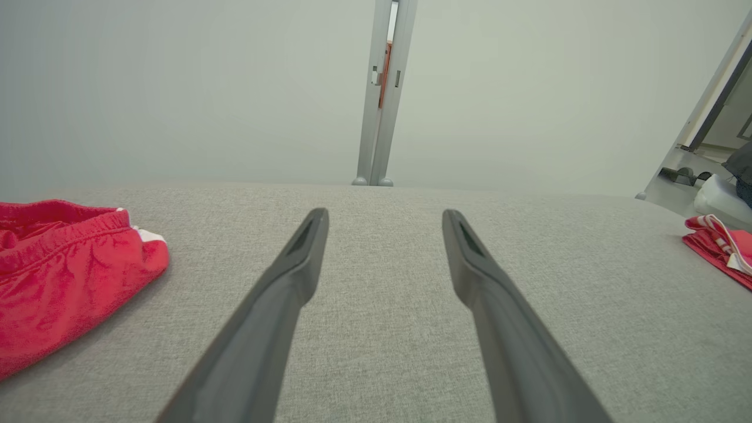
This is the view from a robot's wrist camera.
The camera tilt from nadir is 58°.
